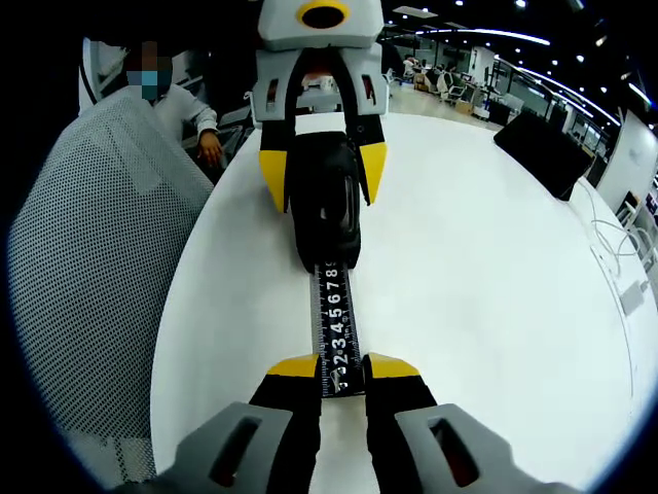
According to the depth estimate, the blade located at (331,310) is 133 mm from the camera.
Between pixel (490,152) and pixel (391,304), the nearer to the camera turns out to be pixel (391,304).
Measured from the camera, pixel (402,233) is 191 mm away.
